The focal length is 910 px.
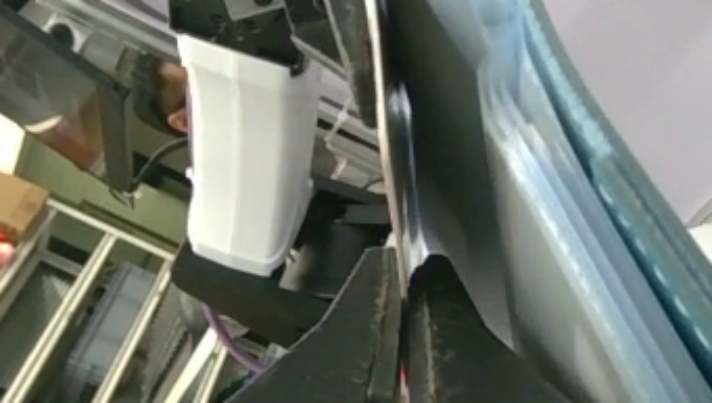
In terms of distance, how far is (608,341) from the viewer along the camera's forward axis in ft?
0.305

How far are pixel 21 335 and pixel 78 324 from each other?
9.87 inches

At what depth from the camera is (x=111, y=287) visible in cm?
441.1

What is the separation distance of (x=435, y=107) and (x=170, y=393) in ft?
2.436

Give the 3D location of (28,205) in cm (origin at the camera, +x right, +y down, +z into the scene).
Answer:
(-149.8, 1.5, 428.1)

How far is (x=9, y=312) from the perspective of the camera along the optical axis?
4.296 metres

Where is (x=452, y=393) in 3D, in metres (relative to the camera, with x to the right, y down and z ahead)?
(0.009, 0.018, 0.086)

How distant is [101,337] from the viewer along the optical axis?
4.287 m

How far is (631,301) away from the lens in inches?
3.70

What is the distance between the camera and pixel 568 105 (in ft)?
0.343

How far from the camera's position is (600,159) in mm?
101

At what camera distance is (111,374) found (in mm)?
4166

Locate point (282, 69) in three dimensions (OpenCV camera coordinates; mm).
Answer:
(-31, -58, 400)

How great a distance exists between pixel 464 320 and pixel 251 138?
34.0 cm

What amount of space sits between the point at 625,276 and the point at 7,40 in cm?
66.4

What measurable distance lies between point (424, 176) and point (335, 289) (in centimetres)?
39.4

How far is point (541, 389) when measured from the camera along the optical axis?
0.085 metres
